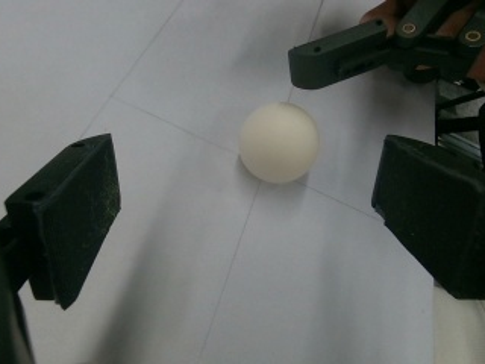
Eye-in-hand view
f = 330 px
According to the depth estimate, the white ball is 15.1 cm from the camera.
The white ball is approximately 3.8 cm in width.
